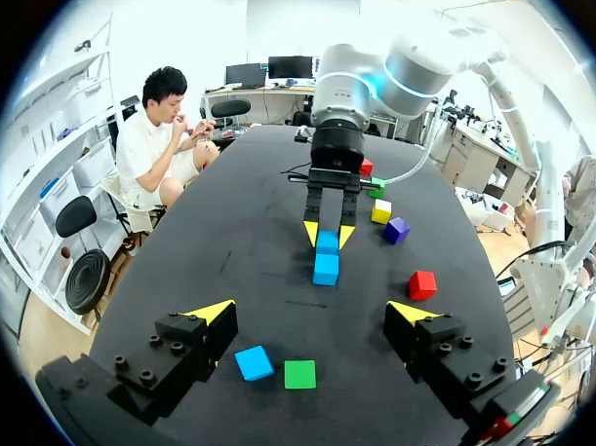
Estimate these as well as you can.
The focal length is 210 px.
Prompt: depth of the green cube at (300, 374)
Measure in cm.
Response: About 15.9cm.

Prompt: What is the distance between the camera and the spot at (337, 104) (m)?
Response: About 0.260m.

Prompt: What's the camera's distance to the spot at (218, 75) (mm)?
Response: About 2385mm.

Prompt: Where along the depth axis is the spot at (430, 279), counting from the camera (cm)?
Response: About 23.3cm.

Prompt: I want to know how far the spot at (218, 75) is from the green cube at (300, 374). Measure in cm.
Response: About 351.3cm.

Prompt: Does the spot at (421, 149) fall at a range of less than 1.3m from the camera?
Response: Yes.

